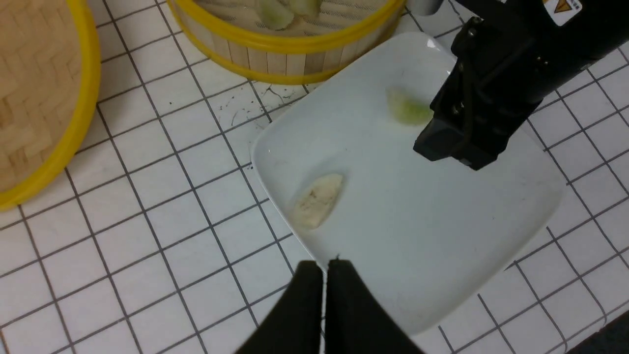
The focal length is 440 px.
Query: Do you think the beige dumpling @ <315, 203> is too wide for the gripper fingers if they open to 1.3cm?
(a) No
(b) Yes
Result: (b)
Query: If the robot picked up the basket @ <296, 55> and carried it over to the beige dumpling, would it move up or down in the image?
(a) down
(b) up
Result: (a)
